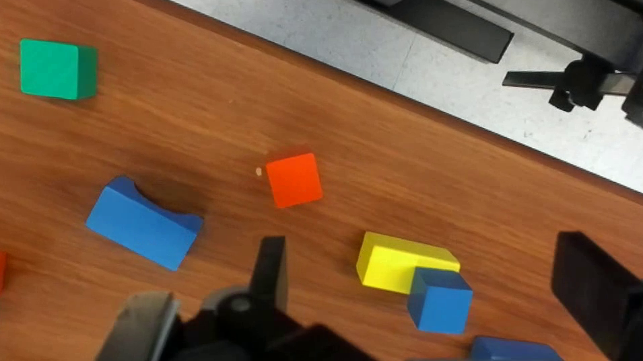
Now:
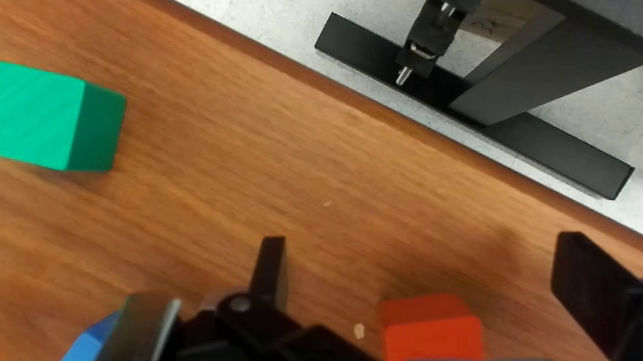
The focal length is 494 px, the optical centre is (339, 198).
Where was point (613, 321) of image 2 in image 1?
on the gripper
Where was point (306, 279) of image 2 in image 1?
[225, 147]
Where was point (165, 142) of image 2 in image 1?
[126, 74]
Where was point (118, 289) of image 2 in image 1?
[113, 164]
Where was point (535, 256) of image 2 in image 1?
[351, 119]
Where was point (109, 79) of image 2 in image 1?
[83, 37]
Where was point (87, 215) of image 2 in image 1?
[87, 123]
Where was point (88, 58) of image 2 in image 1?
[66, 25]
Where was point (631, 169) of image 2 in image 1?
[511, 34]
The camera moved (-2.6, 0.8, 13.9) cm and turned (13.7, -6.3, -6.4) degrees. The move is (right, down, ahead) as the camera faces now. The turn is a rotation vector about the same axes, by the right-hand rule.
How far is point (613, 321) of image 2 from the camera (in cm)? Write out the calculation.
Same point in image 1: it moves with the camera, so can't triangulate
Depth ≈ 13.0 cm
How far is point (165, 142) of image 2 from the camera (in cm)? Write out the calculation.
Same point in image 1: (126, 74)
Lens distortion: small
With the camera's turn undone = (126, 74) rotated by (-13.7, 6.3, 6.4) degrees = (201, 179)
Disparity in y = 179 - 142 = 37 px
Pixels from centre = 179 - 198 = -19 px
Depth = (focal length * move down - pixels from centre * move ahead) / disparity = (494 * 0.8 - (-19) * 13.9) / 37 = (395.2 - (-264.1)) / 37 = 659.3 / 37 = 17.8 cm
